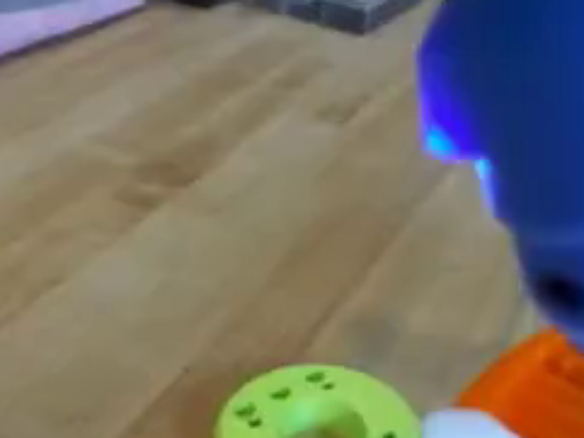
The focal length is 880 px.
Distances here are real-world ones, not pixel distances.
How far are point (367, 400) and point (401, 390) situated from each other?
0.046 m

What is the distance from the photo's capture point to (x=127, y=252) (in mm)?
519

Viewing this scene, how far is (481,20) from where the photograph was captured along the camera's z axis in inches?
3.30

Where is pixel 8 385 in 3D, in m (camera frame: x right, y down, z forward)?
(-0.131, 0.078, 0.420)

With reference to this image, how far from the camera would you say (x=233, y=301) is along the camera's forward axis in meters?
0.483

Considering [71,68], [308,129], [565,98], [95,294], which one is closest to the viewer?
[565,98]

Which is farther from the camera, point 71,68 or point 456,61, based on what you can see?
point 71,68

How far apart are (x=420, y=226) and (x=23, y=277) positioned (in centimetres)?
23.8

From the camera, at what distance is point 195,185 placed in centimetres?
59.3

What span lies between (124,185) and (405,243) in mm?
186

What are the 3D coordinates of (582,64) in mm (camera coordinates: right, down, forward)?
(25, -14, 77)

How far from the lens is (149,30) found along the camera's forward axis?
83.0cm

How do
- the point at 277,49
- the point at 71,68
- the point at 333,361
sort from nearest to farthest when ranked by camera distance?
the point at 333,361, the point at 71,68, the point at 277,49

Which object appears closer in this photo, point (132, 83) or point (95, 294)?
point (95, 294)

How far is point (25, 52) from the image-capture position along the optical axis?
0.765 metres

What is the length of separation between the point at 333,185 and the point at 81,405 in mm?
255

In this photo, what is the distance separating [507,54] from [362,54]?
74.1 cm

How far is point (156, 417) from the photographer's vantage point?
0.403 meters

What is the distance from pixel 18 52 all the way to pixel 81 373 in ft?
1.360

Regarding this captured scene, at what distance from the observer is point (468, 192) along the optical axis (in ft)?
1.979

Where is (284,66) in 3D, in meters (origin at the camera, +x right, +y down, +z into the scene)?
(-0.004, -0.129, 0.778)

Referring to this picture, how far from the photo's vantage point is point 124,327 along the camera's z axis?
1.505 ft

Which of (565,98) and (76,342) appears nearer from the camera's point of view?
(565,98)
